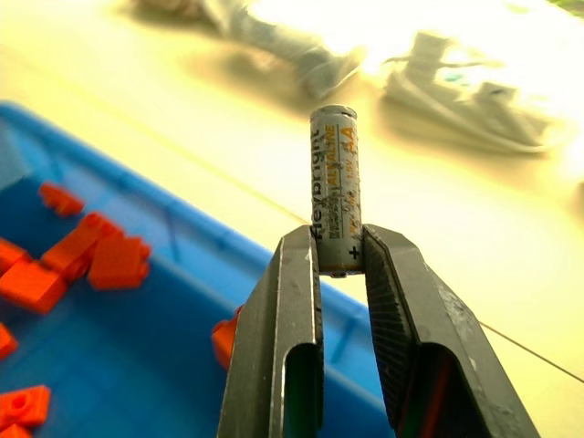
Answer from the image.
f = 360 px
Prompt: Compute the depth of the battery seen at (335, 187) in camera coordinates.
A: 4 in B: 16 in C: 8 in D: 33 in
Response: A: 4 in

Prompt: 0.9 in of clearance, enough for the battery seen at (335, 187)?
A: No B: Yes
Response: B: Yes

